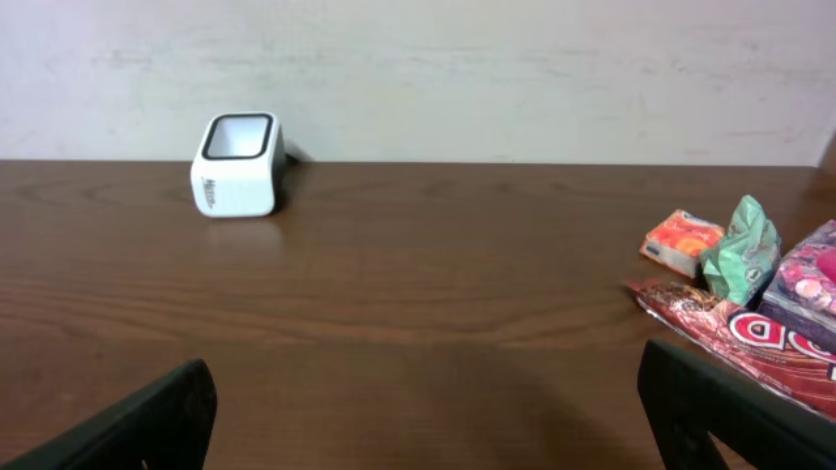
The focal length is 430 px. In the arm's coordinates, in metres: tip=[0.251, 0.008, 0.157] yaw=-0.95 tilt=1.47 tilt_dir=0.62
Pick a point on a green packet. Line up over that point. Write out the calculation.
Green packet: at (741, 260)
Where the gripper would land: below the picture
Error right in the picture ≈ 0.259 m
Error up in the picture ≈ 0.216 m
Picture right, in the arm's axes = (cos(yaw), sin(yaw)) = (cos(-0.95), sin(-0.95)) = (0.582, -0.813)
Picture up, in the arm's axes = (-sin(yaw), cos(yaw)) = (0.813, 0.582)
Move = error right × picture right + error up × picture up = 0.259 × (0.582, -0.813) + 0.216 × (0.813, 0.582) = (0.326, -0.085) m
New position = tip + move = (0.251, 0.008) + (0.326, -0.085) = (0.577, -0.077) m
Length of the move = √(0.326² + (-0.085)²) = 0.337 m
Already lined up (within 0.02 m)? 0.337 ≥ 0.02, so no
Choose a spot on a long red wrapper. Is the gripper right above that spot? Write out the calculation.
Long red wrapper: at (738, 334)
Where the gripper would land: below the picture
Error right in the picture ≈ 0.233 m
Error up in the picture ≈ 0.162 m
Picture right, in the arm's axes = (cos(yaw), sin(yaw)) = (cos(-0.95), sin(-0.95)) = (0.582, -0.813)
Picture up, in the arm's axes = (-sin(yaw), cos(yaw)) = (0.813, 0.582)
Move = error right × picture right + error up × picture up = 0.233 × (0.582, -0.813) + 0.162 × (0.813, 0.582) = (0.267, -0.095) m
New position = tip + move = (0.251, 0.008) + (0.267, -0.095) = (0.518, -0.087) m
Length of the move = √(0.267² + (-0.095)²) = 0.283 m
Lined up (within 0.02 m)? 0.283 ≥ 0.02, so no
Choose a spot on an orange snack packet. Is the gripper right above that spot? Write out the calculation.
Orange snack packet: at (683, 235)
Where the gripper would land: below the picture
Error right in the picture ≈ 0.251 m
Error up in the picture ≈ 0.278 m
Picture right, in the arm's axes = (cos(yaw), sin(yaw)) = (cos(-0.95), sin(-0.95)) = (0.582, -0.813)
Picture up, in the arm's axes = (-sin(yaw), cos(yaw)) = (0.813, 0.582)
Move = error right × picture right + error up × picture up = 0.251 × (0.582, -0.813) + 0.278 × (0.813, 0.582) = (0.372, -0.042) m
New position = tip + move = (0.251, 0.008) + (0.372, -0.042) = (0.623, -0.034) m
Length of the move = √(0.372² + (-0.042)²) = 0.374 m
Lined up (within 0.02 m)? 0.374 ≥ 0.02, so no
